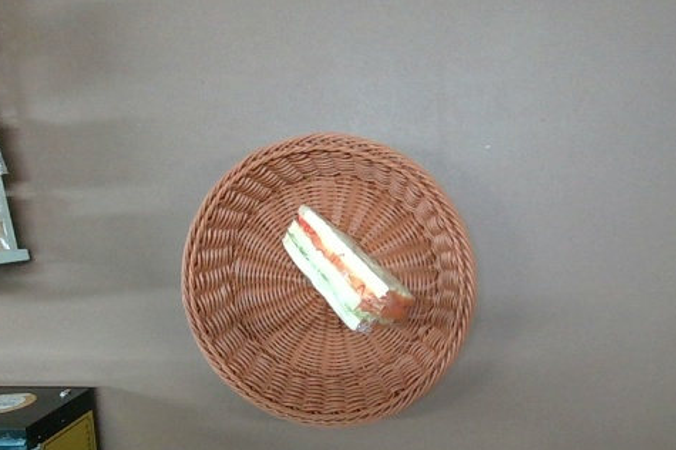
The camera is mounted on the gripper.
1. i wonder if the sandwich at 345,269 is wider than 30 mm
yep
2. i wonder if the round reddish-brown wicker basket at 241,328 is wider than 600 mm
nope
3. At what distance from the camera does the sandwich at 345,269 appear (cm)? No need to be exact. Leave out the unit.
50
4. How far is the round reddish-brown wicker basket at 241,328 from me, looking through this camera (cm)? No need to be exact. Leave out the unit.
60
